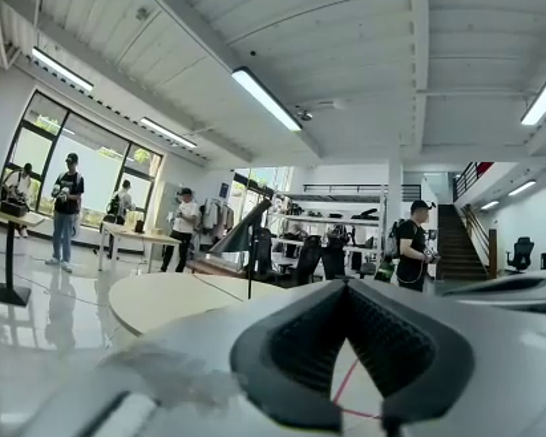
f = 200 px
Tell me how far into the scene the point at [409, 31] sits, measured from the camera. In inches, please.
Approximately 31.2 in
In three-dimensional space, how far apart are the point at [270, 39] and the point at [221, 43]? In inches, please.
Approximately 17.6 in
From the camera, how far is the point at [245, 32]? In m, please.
Approximately 1.261 m
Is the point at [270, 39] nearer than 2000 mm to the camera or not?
Yes
